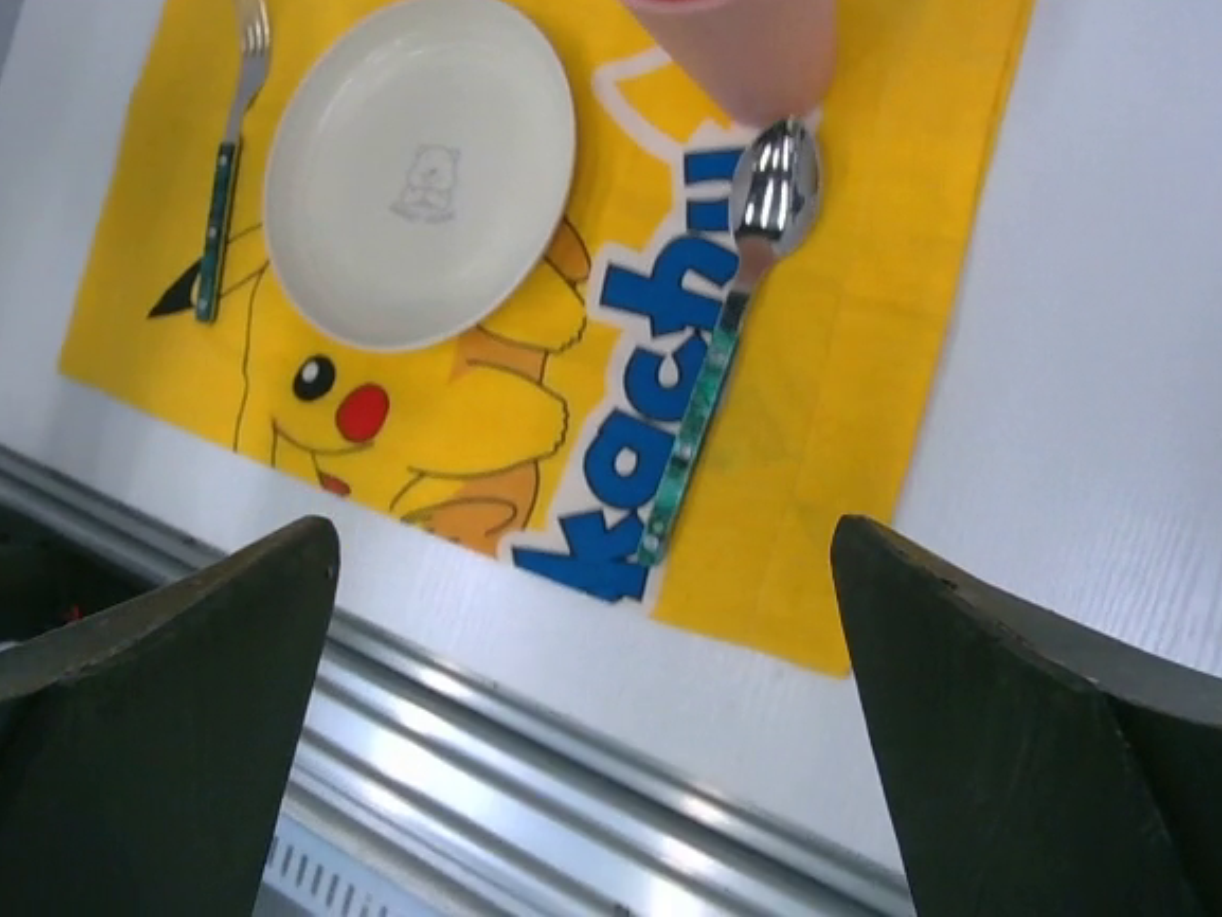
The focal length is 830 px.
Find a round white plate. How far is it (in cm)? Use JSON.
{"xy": [422, 159], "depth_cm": 46.5}
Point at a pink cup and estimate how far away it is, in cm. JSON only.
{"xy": [757, 47], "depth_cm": 30.1}
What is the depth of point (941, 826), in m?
0.10
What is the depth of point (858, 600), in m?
0.14
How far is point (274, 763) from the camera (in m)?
0.12
